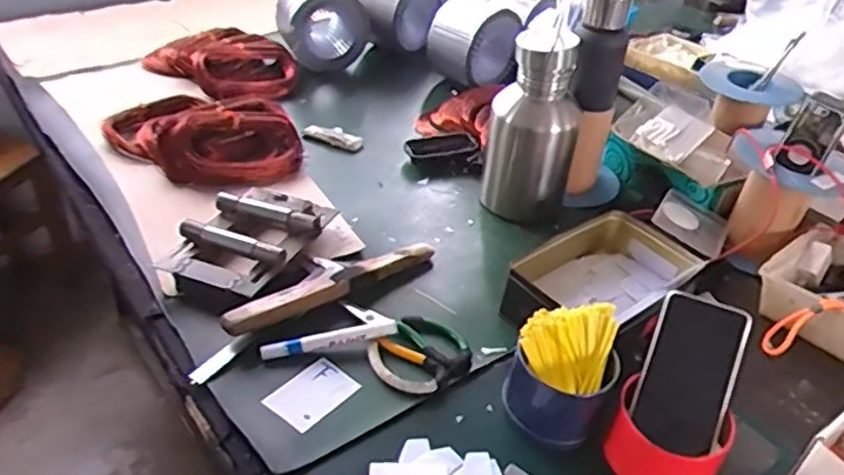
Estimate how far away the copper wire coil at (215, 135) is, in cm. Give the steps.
Edge pixels: (106, 140), (301, 140)
Actual size ~ 28.4 cm
Apparent size = 301 - 106 = 195 px
Focal length ~ 680 px
Distance from the camera = focal length * actual size / apparent size = 680 * 28.4 / 195 = 99.0 cm
